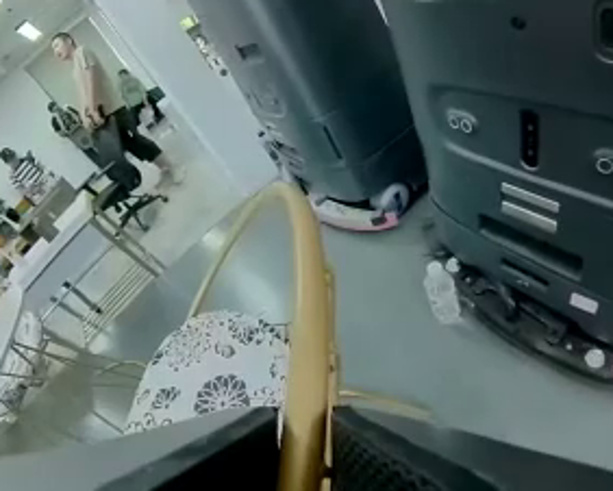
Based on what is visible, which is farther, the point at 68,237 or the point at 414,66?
the point at 68,237

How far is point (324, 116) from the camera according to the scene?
0.889 m

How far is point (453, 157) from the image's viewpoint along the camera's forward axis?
53.8 centimetres

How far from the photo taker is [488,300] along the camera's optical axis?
70.2 cm

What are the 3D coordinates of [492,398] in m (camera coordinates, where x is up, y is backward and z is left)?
(-0.353, -0.657, -0.427)

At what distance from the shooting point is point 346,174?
3.370ft

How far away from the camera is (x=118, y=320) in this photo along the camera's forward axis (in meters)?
1.681

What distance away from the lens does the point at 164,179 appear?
352.5 centimetres

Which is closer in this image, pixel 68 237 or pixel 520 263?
pixel 520 263

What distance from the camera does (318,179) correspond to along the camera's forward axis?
1138 mm

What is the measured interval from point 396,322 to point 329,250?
0.399m

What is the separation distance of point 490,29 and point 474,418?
748mm

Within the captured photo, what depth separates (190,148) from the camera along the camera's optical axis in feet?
12.485

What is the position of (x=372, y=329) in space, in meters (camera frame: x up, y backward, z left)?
(-0.241, -0.918, -0.191)

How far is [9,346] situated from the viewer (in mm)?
475

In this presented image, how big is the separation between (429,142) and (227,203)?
196.3 centimetres

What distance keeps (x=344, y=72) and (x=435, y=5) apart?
511mm

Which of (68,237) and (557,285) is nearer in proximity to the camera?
(557,285)

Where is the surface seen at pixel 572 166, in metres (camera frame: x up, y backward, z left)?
(0.101, -0.346, -0.340)

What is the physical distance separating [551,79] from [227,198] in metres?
2.303

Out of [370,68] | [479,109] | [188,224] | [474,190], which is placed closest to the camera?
[479,109]

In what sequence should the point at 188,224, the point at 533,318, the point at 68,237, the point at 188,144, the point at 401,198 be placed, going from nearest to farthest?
the point at 533,318 → the point at 401,198 → the point at 68,237 → the point at 188,224 → the point at 188,144

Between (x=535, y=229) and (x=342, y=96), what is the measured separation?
24.04 inches
